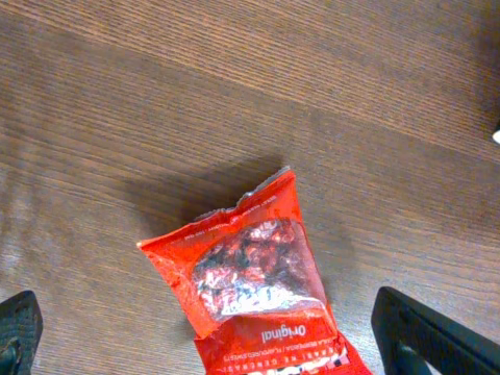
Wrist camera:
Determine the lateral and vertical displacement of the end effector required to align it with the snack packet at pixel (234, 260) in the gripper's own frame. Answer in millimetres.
Shift 17mm right and 62mm down.
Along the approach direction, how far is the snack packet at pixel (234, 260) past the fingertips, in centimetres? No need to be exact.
About 10cm.
